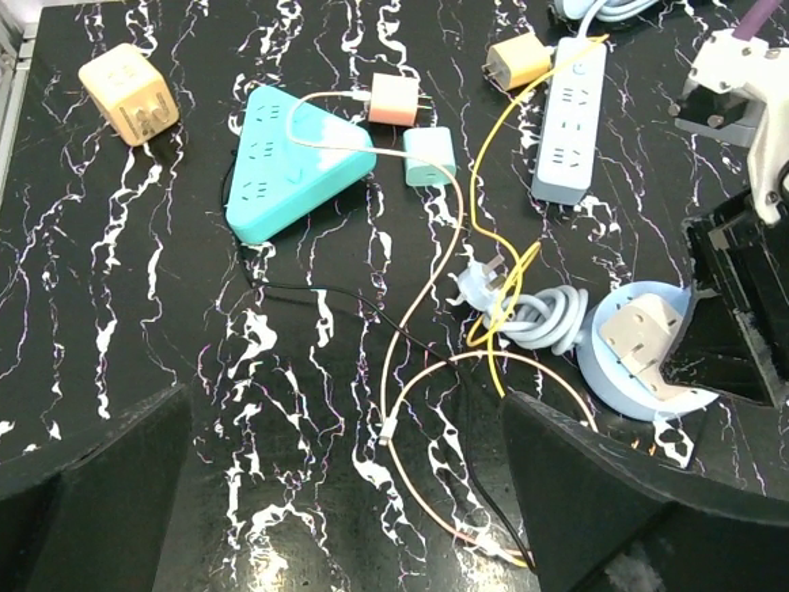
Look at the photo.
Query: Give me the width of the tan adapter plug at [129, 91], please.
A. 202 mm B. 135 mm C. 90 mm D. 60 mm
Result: D
